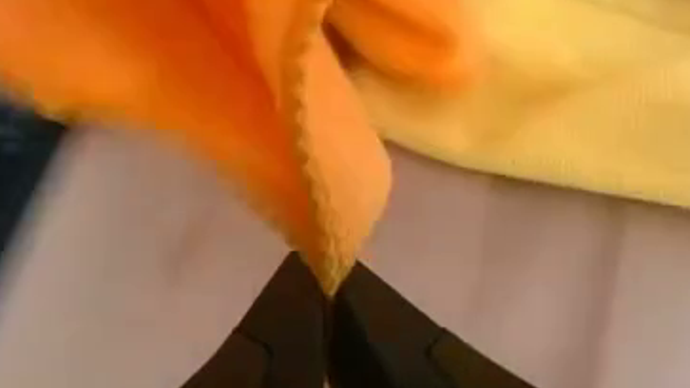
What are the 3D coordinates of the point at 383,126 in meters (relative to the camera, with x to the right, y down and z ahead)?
(0.013, -0.025, 0.226)

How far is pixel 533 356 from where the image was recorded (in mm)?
218

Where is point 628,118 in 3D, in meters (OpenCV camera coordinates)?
(0.094, -0.025, 0.216)

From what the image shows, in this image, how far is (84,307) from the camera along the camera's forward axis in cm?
19.9

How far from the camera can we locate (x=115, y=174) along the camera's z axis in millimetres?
214

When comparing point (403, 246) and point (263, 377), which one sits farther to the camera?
point (403, 246)

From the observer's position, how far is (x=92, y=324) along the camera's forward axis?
0.198m

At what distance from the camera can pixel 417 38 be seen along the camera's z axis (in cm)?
21.6

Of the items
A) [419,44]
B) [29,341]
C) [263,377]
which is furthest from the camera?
[419,44]

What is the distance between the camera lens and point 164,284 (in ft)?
0.674

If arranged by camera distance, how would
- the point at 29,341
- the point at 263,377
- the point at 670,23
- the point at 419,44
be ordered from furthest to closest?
1. the point at 670,23
2. the point at 419,44
3. the point at 29,341
4. the point at 263,377

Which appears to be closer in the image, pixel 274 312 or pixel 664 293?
pixel 274 312

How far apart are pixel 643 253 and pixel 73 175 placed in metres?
0.207

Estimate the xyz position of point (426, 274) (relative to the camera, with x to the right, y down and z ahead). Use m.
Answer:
(0.028, 0.028, 0.221)

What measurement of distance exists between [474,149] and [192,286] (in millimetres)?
109

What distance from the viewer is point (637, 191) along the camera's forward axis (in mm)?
221

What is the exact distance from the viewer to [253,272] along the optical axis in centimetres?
21.1

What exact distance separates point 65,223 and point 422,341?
0.169m

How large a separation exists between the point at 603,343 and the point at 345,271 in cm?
15.9

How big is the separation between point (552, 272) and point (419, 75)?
0.084 metres

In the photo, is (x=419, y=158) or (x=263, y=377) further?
(x=419, y=158)

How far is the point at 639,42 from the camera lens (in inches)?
9.44

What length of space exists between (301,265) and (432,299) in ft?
0.421
